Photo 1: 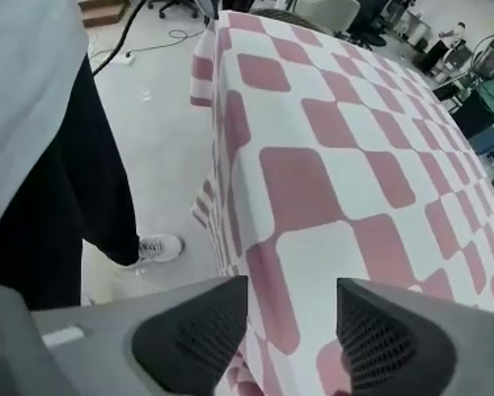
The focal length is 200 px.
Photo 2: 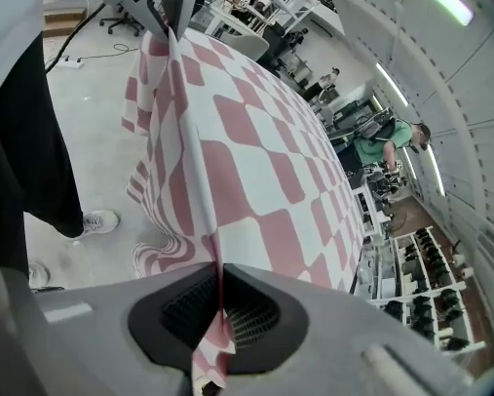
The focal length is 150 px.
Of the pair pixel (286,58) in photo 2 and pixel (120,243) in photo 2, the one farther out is pixel (286,58) in photo 2.
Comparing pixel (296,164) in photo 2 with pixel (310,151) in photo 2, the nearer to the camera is pixel (296,164) in photo 2.
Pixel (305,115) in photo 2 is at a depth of 493 mm.
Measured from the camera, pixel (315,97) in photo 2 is 4537 mm away.
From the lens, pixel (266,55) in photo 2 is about 1908 mm away.
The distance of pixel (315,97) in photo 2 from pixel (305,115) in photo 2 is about 5755 mm.
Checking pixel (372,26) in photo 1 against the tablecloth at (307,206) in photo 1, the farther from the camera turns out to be pixel (372,26) in photo 1.
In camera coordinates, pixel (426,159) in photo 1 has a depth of 250 mm.
